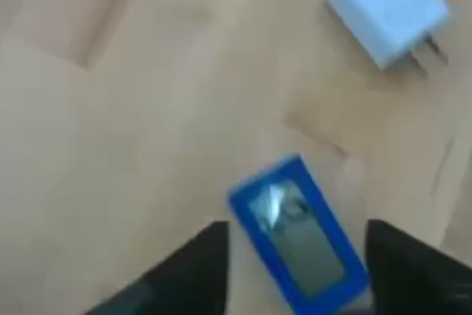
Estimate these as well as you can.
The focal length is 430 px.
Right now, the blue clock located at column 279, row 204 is 7 centimeters from the gripper tips.
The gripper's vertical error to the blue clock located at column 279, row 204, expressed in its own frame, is 2 centimeters down.
